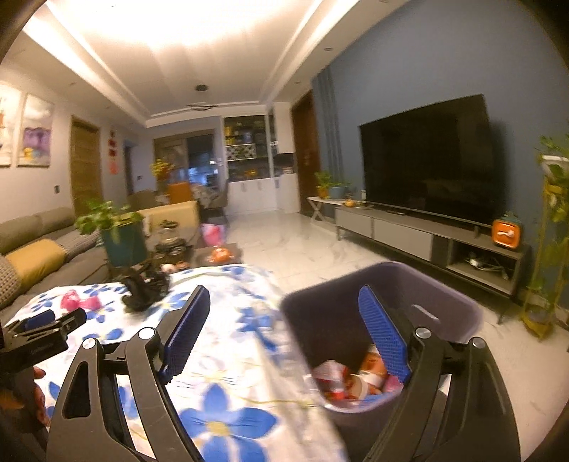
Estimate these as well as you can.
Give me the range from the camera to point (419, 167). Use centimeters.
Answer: 146.5 centimeters.
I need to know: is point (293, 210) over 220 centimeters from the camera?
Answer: Yes.
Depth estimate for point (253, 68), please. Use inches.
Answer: 111.1 inches.
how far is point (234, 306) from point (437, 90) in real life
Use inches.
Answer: 77.6 inches.
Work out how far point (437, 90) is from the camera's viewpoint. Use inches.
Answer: 44.8 inches.
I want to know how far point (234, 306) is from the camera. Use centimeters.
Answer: 32.8 centimeters.
